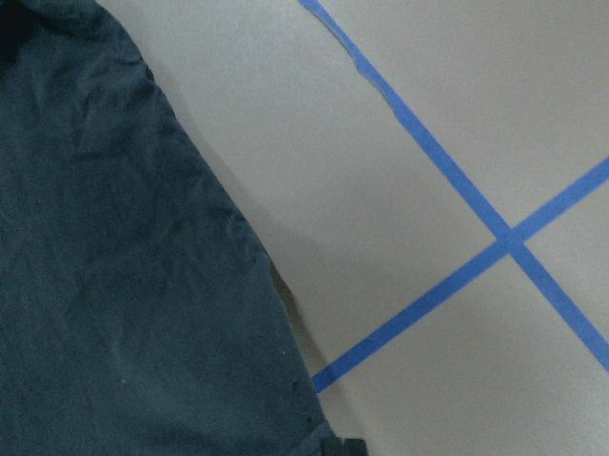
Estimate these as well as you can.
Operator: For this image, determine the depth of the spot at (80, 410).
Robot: The depth of the spot at (80, 410) is 11.1 inches.
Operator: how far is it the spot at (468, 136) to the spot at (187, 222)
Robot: A straight line from the spot at (468, 136) to the spot at (187, 222) would be 7.3 inches long.
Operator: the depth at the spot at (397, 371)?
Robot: The range from the camera to the spot at (397, 371) is 10.2 inches.
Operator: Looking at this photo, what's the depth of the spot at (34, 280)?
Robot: The camera sees the spot at (34, 280) at a depth of 12.0 inches.
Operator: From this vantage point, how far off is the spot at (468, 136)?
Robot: The camera is separated from the spot at (468, 136) by 10.5 inches.
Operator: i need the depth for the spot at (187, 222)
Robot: The camera's distance to the spot at (187, 222) comes out to 11.4 inches.
